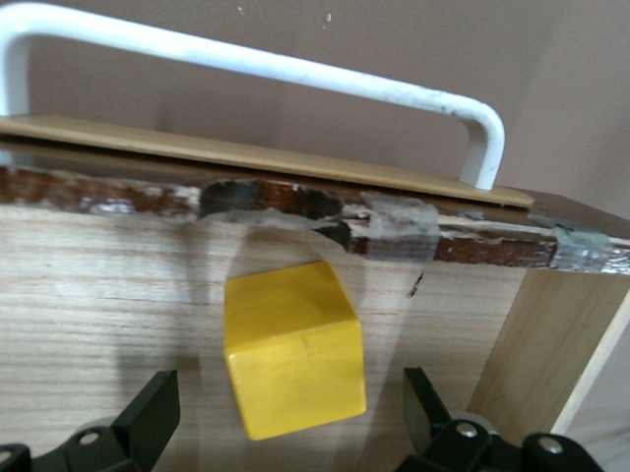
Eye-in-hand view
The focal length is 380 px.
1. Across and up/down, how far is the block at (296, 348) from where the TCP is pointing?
Roughly 0.003 m to the right and 0.024 m up.
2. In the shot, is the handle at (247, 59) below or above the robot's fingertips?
In the shot, the handle at (247, 59) is above the robot's fingertips.
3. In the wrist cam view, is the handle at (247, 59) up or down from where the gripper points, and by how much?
Nudge it 0.116 m up.
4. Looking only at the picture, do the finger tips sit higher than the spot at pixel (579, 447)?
Yes.
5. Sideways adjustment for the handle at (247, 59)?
Best guess: 0.009 m to the left.
